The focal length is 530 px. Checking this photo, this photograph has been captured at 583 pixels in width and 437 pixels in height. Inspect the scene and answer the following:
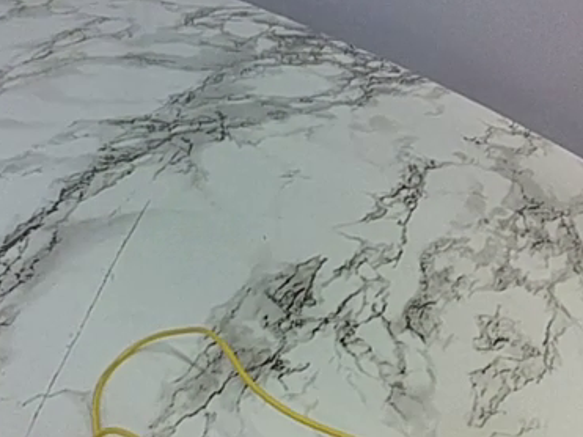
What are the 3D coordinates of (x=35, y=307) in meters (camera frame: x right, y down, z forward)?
(-0.097, 0.033, 0.183)

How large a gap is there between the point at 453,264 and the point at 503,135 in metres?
0.202

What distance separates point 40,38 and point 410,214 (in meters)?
0.317

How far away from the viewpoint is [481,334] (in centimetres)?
22.2

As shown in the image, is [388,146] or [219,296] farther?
[388,146]

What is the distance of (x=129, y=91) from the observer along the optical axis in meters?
0.332

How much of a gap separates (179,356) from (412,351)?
0.092 metres

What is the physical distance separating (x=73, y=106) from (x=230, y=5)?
28.8 cm

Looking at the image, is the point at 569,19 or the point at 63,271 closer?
the point at 63,271

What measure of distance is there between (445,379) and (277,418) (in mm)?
72

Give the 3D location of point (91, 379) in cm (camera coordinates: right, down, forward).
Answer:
(-6.8, 5.4, 16.6)

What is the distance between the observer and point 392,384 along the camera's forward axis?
19.1 centimetres

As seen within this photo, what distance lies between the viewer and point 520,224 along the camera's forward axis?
0.306 meters

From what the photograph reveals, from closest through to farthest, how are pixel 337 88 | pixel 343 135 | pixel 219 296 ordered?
pixel 219 296
pixel 343 135
pixel 337 88

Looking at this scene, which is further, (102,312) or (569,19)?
(569,19)

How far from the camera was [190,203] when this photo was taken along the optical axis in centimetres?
25.3

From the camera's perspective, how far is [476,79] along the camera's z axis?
50.7cm

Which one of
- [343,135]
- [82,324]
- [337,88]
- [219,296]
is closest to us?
[82,324]

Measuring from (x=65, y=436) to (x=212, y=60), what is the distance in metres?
0.316

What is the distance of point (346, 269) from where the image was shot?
0.239 metres

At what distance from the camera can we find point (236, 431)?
0.163 m

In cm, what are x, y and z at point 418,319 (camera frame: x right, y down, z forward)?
(5.5, 4.4, 22.2)

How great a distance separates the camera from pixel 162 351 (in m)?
0.182
